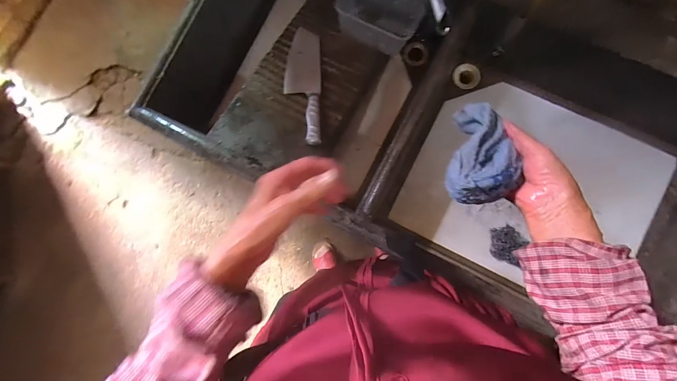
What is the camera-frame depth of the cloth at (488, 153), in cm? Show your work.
Edges: (483, 102), (483, 204)
Physical size across the line of sight ~ 11.5 cm
Size in the image = 204 - 102 = 102 px
Focal length ~ 320 px
Depth = focal length * physical size / size in the image = 320 * 11.5 / 102 = 36.1 cm
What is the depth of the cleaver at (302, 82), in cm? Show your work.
Edges: (305, 29), (305, 142)
Physical size across the line of sight ~ 21.9 cm
Size in the image = 142 - 29 = 113 px
Depth = focal length * physical size / size in the image = 320 * 21.9 / 113 = 62.0 cm
